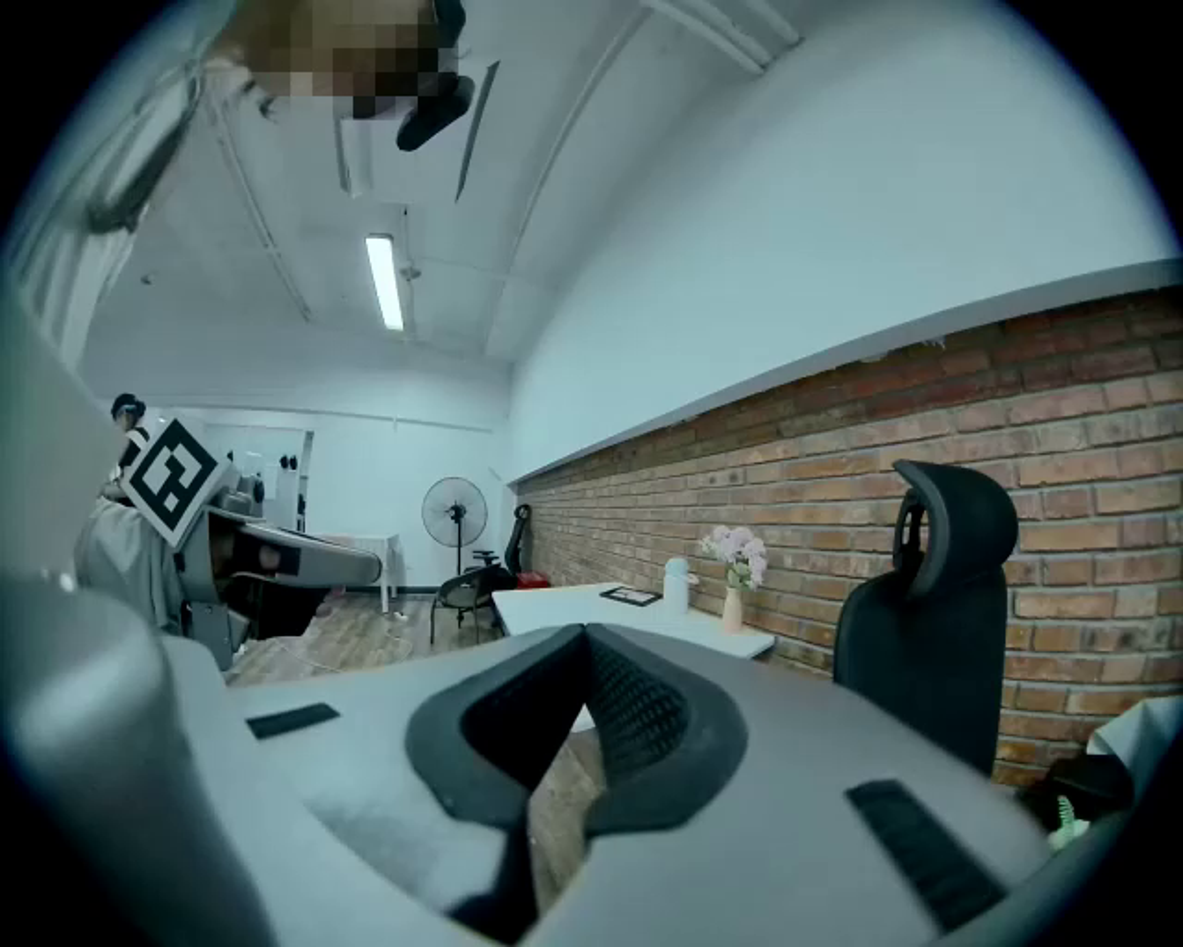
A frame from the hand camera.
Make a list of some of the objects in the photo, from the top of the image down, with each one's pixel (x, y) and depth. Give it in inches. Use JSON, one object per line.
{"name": "fluorescent ceiling light", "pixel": [385, 261], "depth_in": 59.4}
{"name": "black standing fan", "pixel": [453, 509], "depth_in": 121.6}
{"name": "pink flower bouquet", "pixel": [743, 553], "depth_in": 24.5}
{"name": "white bottle", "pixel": [679, 579], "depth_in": 33.9}
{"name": "black office chair", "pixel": [472, 590], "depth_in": 74.3}
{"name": "flower vase", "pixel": [732, 609], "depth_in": 26.8}

